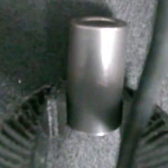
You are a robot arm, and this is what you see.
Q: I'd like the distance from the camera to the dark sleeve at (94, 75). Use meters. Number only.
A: 0.128
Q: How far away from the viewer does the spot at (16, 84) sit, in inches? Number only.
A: 7.1
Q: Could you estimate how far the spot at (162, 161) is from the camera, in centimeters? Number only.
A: 9.6
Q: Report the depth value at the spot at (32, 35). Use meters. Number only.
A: 0.173
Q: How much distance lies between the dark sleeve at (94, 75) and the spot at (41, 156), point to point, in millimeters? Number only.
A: 34
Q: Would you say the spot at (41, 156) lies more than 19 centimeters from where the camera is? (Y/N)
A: N
